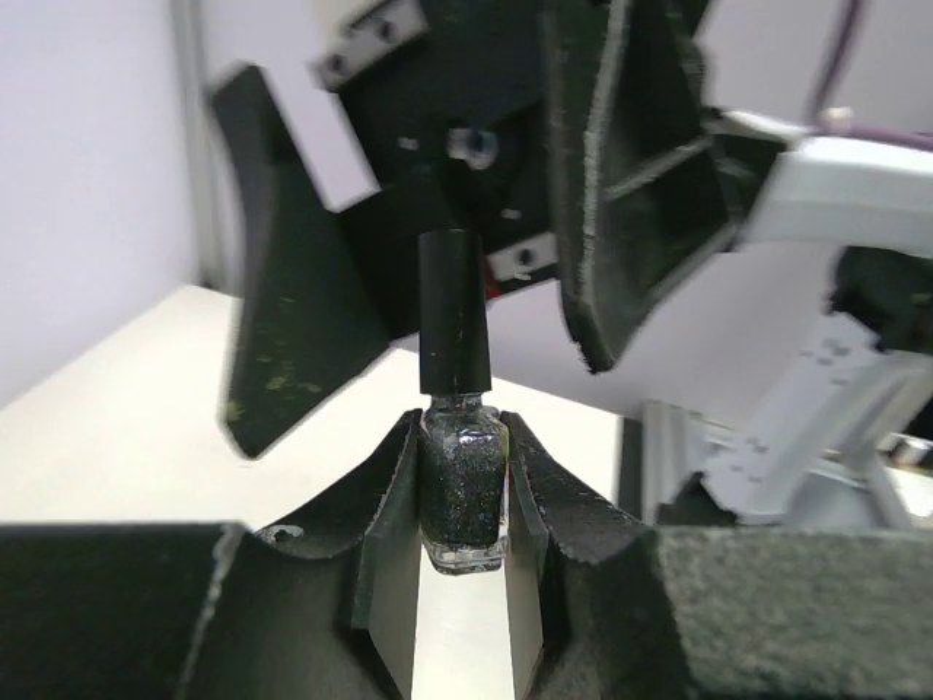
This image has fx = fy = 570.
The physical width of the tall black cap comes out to 15 mm.
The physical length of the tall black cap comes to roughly 38 mm.
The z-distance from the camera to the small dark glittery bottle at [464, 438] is 121 mm.
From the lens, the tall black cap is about 131 mm away.
